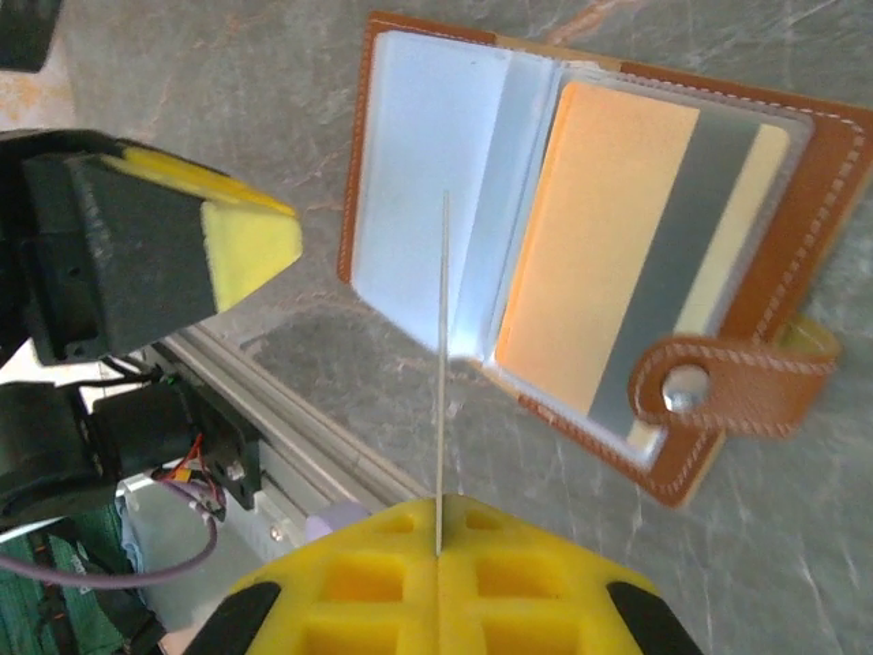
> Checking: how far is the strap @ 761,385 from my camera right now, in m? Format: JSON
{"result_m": 0.107}
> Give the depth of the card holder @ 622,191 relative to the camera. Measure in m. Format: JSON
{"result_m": 0.131}
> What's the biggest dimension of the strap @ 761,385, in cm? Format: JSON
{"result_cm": 4.0}
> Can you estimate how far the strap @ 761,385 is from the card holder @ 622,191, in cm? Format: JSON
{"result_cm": 5.5}
